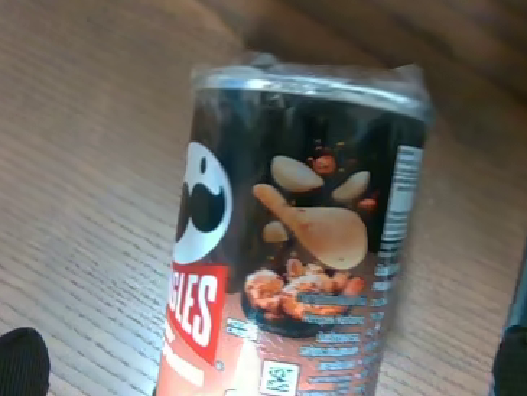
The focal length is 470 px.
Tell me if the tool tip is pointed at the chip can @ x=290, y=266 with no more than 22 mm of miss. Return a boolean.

True

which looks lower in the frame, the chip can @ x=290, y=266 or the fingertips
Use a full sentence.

The fingertips are lower in the frame.

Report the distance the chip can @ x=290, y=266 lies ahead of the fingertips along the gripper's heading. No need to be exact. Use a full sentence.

The remaining forward travel before the fingers are even with the chip can @ x=290, y=266 is 2 cm.

